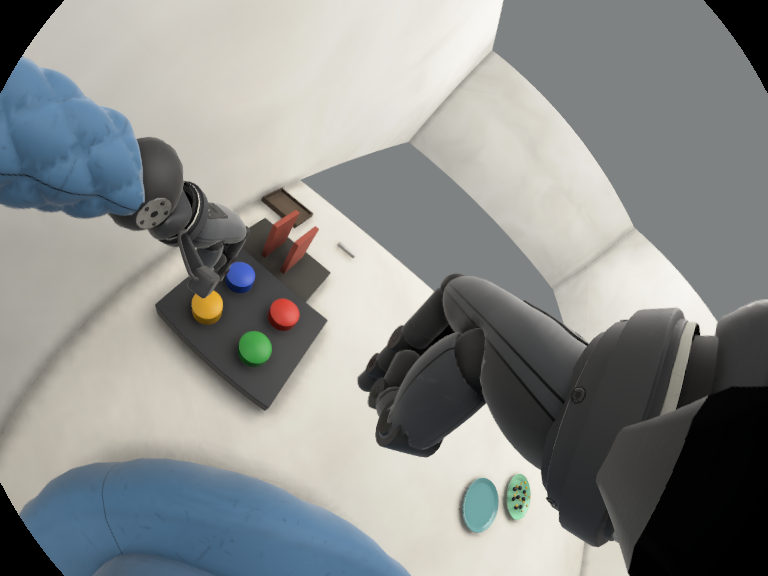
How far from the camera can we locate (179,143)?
24.8 cm

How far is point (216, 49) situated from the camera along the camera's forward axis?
17.2 centimetres

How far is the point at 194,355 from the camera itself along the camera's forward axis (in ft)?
1.135

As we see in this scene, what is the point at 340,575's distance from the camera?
0.137 m

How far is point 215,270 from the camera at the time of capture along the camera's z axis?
0.971 feet

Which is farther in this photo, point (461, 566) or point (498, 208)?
point (498, 208)

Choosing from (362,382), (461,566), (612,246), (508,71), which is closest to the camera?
(362,382)

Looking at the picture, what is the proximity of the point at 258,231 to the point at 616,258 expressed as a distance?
2.631 m

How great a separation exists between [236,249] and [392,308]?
1.528ft

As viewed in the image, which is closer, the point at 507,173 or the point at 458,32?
the point at 458,32

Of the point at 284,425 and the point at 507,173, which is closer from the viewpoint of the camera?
the point at 284,425

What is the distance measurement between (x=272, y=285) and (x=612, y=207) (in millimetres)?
2620

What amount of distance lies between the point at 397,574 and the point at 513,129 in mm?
2373

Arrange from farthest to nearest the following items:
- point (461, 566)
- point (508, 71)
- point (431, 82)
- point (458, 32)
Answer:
point (508, 71) → point (431, 82) → point (458, 32) → point (461, 566)

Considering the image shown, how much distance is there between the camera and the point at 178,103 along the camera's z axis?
193mm

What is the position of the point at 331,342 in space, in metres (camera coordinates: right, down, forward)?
(-0.111, 0.115, 0.532)

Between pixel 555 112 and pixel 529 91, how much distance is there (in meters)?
0.263

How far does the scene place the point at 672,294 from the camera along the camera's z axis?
97.4 cm

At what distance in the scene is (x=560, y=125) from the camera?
4.705 ft

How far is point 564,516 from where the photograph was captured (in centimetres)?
3.1

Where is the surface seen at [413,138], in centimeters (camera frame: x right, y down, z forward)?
(24.9, -126.0, 192.8)

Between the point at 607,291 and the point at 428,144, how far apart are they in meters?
1.957

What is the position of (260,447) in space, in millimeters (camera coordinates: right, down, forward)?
(-200, 258, 332)
